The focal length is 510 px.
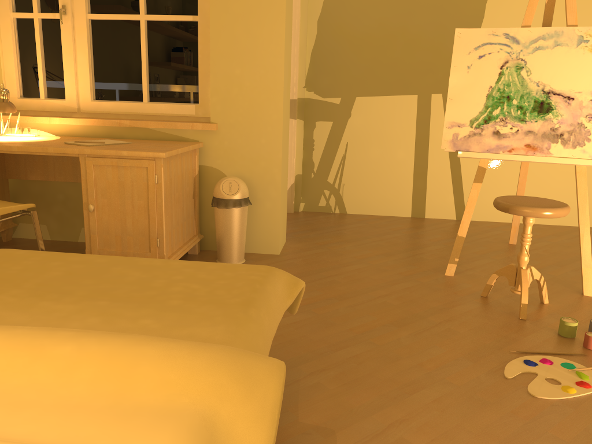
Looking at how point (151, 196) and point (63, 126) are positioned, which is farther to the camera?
point (63, 126)

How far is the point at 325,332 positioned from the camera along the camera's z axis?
2.28 meters

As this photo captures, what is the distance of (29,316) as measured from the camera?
135cm

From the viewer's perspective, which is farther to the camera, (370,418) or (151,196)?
(151,196)

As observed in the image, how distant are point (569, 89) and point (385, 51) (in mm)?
1860

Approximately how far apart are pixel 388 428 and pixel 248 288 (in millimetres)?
627

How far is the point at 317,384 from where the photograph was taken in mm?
1862

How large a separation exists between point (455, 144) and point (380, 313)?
3.79 feet

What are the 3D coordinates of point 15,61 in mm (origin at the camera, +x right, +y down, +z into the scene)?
(-1878, -1073, 3430)

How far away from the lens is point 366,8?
14.1 ft

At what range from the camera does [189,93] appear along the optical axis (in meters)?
3.37

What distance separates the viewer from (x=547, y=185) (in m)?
4.45

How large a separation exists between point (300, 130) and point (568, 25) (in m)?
2.28

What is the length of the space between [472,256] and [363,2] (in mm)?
2308

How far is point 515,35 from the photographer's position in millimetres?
2897

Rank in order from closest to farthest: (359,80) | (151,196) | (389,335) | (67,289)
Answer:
1. (67,289)
2. (389,335)
3. (151,196)
4. (359,80)

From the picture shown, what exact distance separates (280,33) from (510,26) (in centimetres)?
222

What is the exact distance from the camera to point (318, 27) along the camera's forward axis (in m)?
4.36

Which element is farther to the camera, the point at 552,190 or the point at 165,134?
the point at 552,190

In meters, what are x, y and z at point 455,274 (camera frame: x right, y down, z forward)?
(0.97, 0.32, 3.11)

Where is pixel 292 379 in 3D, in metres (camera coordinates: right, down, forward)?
(-0.01, 0.58, 1.89)

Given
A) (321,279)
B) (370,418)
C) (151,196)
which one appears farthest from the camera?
(321,279)

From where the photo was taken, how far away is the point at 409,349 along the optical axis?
84.6 inches
